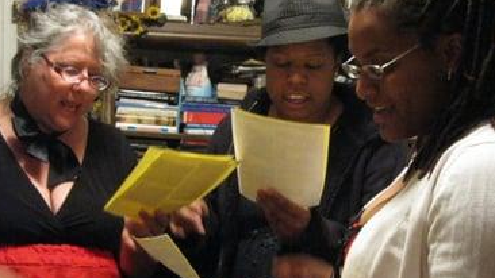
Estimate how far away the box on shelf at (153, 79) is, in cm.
311.9
